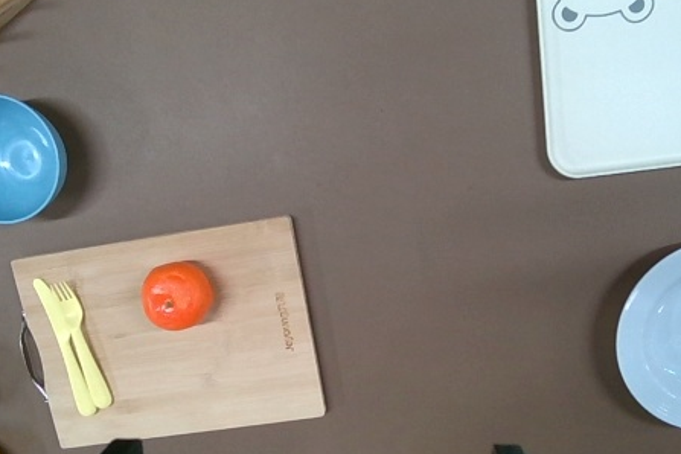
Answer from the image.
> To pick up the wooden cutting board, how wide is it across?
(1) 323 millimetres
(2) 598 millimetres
1
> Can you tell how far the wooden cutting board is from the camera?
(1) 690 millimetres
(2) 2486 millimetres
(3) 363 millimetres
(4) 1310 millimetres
1
